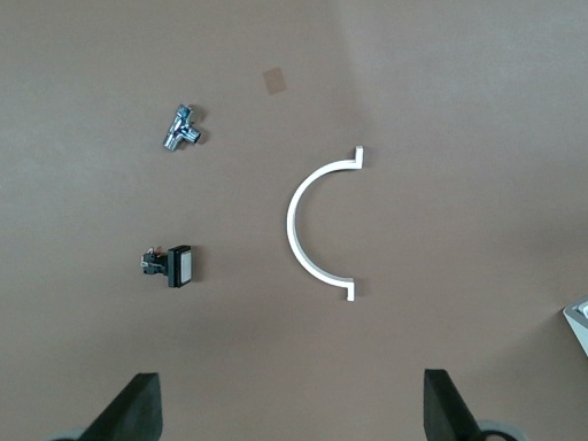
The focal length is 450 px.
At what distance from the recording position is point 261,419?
2.075ft

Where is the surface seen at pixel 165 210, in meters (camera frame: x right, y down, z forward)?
(-0.169, -0.013, 0.600)

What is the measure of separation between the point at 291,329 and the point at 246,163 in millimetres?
230

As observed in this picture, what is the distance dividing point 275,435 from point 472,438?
1.935 ft

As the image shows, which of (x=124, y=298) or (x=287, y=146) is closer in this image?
(x=287, y=146)

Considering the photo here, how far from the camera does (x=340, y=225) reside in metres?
0.581

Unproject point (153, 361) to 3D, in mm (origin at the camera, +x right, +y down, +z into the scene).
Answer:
(-195, 195, 634)

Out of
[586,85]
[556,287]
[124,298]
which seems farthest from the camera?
[124,298]

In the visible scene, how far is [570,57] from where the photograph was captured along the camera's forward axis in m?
0.522

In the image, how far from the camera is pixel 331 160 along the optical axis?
1.869ft

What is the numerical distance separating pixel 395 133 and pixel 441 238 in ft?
0.488

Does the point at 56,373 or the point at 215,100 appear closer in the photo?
the point at 215,100

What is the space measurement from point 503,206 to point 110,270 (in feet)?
1.736

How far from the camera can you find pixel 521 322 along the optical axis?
0.578m

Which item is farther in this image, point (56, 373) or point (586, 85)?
point (56, 373)

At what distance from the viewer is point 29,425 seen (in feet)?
2.183

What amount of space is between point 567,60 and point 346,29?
0.912ft

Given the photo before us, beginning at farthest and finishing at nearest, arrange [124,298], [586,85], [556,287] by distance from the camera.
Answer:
[124,298] → [556,287] → [586,85]

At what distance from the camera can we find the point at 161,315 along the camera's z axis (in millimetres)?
623

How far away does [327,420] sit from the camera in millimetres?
624

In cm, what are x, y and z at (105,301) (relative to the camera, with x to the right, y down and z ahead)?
(-25.8, 11.1, 62.7)

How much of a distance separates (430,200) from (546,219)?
153 mm

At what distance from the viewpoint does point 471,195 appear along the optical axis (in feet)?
1.836
